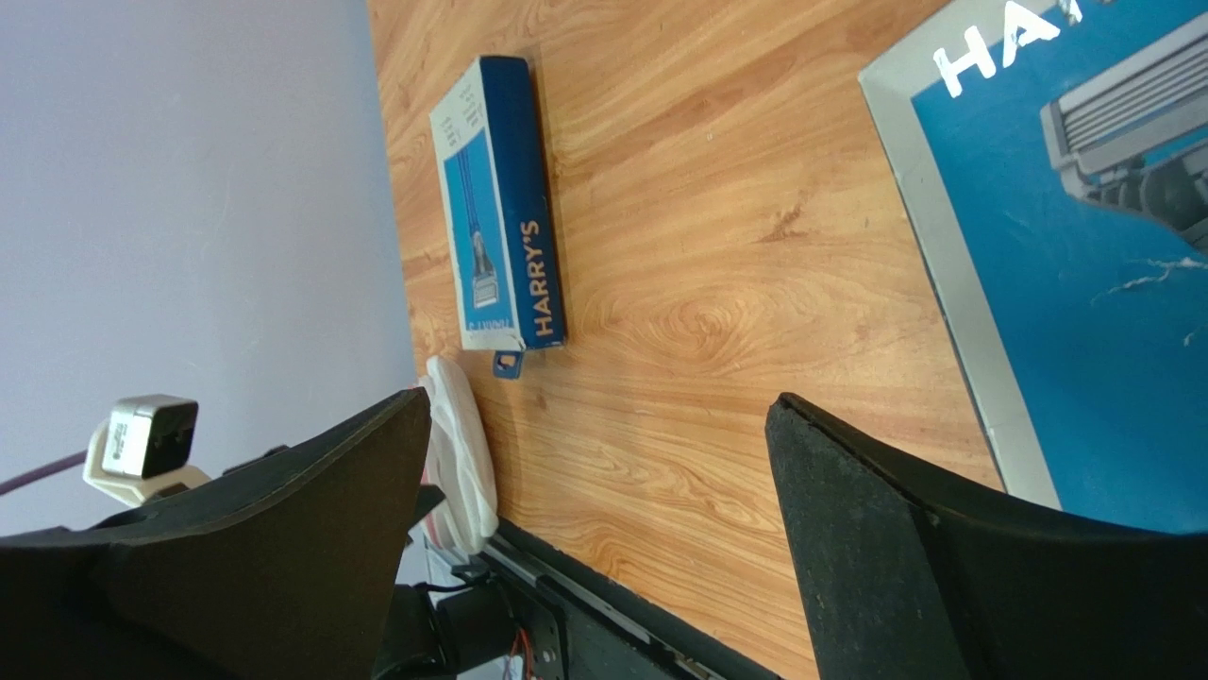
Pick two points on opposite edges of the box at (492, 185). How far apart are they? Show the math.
Physical span ≈ 19.0 cm
Edges: (476, 60), (514, 352)
Span in pixels = √((514 - 476)² + (352 - 60)²) = 294 px
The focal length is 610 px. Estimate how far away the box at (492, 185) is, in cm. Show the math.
Depth = focal length × physical span / span in pixels = 610 × 19.0 / 294 = 39.4 cm
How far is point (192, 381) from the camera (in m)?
0.688
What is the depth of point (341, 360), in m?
0.765
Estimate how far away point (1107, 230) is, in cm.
13.2
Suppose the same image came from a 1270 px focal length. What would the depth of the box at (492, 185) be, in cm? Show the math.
Depth = focal length × physical span / span in pixels = 1270 × 19.0 / 294 = 82.1 cm
